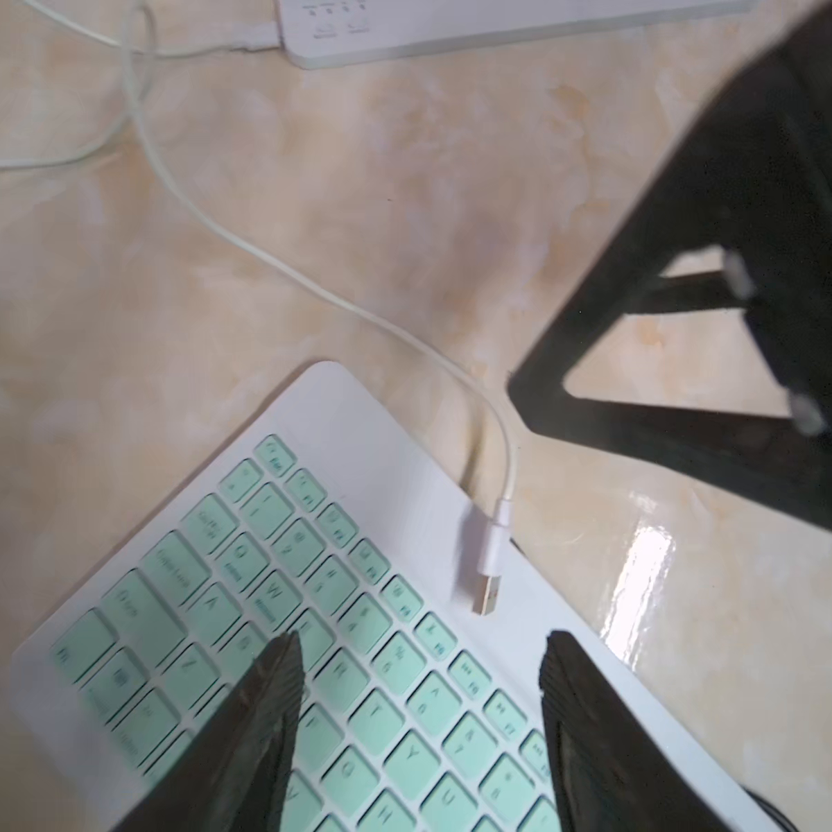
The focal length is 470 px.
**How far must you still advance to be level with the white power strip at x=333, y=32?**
Roughly 8 inches.

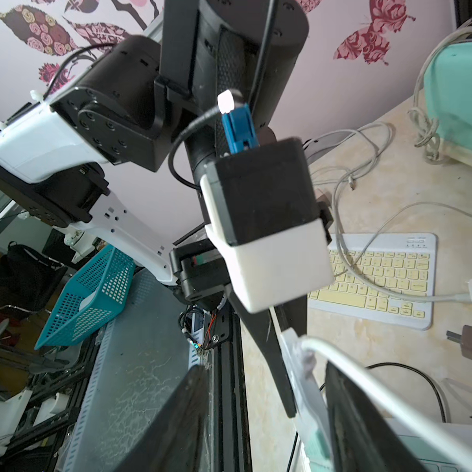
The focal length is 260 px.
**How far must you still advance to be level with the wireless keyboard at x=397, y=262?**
Roughly 12 inches.

